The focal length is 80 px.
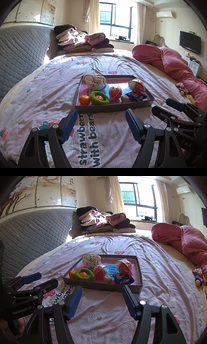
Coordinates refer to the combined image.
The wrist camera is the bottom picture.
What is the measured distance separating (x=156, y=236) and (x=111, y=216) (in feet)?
2.66

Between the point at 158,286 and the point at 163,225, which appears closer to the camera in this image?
the point at 158,286

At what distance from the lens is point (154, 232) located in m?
0.70

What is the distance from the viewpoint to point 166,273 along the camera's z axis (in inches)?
11.16

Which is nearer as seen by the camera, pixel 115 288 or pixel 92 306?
pixel 92 306

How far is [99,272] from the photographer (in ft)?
0.93

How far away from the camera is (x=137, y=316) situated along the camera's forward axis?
0.06 m

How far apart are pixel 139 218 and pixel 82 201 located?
214.8cm

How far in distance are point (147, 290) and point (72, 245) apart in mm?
750

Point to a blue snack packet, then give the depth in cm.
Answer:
(123,279), 25.4 cm

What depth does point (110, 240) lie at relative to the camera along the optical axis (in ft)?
2.44

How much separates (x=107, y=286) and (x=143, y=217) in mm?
3268

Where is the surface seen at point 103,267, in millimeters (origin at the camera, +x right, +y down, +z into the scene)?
(5, 5, 293)

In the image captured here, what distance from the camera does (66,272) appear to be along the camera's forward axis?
0.33m

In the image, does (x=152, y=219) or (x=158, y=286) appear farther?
(x=152, y=219)

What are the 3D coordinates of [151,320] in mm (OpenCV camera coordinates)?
(126, 140, 141)

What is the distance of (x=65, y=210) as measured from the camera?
1023mm

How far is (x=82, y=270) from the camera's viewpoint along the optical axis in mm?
327
